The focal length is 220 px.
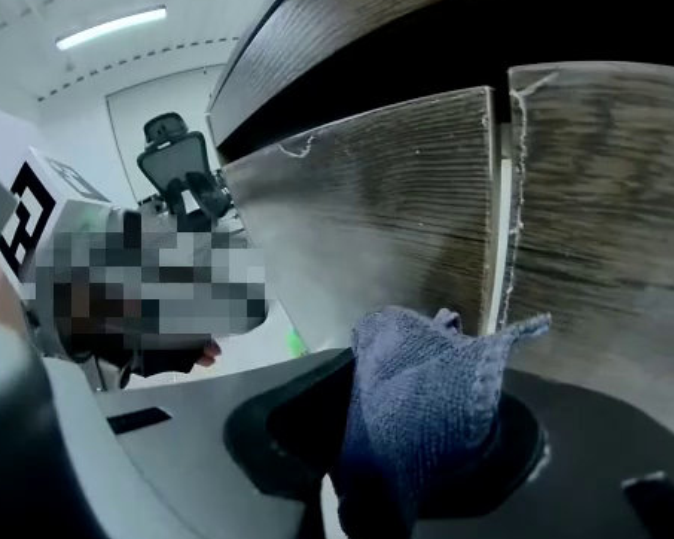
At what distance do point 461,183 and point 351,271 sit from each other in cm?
11.0

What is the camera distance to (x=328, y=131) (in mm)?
110

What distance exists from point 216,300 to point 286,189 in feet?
0.342

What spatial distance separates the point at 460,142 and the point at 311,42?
0.091m

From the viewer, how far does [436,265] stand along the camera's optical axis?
0.104 meters

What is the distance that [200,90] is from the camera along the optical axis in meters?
3.037

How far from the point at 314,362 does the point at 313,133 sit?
0.121 metres

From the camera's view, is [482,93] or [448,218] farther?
[448,218]

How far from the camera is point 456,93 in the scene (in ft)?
0.177

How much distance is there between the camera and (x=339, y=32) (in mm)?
67

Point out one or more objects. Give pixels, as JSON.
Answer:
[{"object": "blue cloth", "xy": [418, 402]}, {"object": "cabinet doors", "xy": [649, 218]}]

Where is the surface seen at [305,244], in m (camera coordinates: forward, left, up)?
(0.210, 0.029, 0.022)

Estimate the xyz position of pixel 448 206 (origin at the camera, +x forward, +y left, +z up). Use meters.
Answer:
(0.081, -0.044, 0.025)

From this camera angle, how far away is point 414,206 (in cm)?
9.4

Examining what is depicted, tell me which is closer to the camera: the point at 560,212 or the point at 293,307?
the point at 560,212

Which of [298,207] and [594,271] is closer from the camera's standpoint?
[594,271]

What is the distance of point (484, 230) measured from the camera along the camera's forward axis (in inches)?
2.91

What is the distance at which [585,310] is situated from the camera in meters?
0.054
